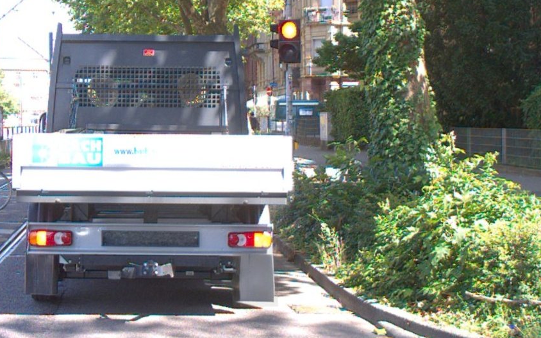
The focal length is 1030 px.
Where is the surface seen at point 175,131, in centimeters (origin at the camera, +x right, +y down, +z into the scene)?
(-87, -33, 950)

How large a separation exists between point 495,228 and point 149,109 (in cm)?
363

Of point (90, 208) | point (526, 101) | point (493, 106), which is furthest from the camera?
point (493, 106)

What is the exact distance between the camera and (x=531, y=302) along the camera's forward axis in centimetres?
749

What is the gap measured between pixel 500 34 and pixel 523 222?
64.7 ft

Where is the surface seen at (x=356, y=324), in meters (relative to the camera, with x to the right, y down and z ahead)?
(0.64, 1.13, 8.10)

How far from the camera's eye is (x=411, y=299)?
8313mm

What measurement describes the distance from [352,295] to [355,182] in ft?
12.4

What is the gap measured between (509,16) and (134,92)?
61.4 feet

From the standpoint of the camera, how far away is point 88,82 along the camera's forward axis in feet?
32.6

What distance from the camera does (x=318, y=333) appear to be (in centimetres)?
774

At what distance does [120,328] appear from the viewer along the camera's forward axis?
7633mm

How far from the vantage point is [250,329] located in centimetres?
770

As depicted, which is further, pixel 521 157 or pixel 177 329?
pixel 521 157

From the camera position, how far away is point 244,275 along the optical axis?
8.61 metres

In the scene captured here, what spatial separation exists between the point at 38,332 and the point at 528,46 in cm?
2633

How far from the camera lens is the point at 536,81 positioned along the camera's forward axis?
2818 centimetres

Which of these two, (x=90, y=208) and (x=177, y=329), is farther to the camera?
(x=90, y=208)

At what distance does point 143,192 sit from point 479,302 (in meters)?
2.55

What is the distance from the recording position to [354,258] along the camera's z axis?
10.8 meters

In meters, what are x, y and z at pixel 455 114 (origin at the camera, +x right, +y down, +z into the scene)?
(5.27, -1.50, 30.61)

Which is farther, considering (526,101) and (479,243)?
(526,101)

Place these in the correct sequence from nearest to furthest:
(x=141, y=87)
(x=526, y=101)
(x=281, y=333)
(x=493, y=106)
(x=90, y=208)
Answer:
(x=281, y=333)
(x=90, y=208)
(x=141, y=87)
(x=526, y=101)
(x=493, y=106)
